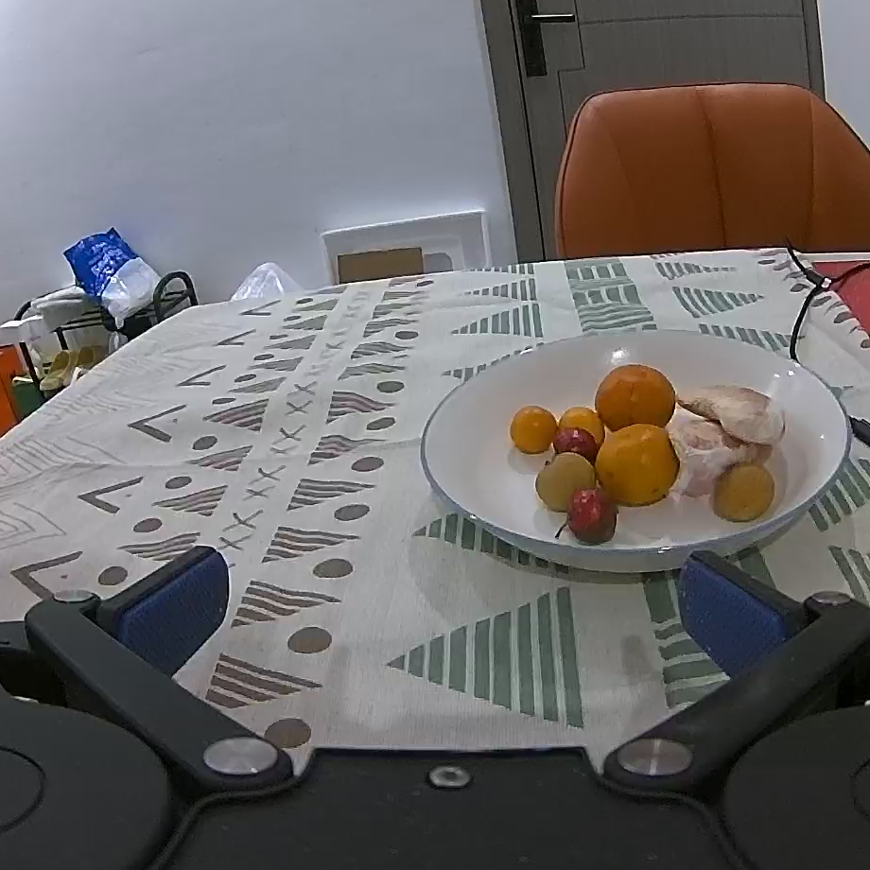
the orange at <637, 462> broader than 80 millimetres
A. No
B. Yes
A.
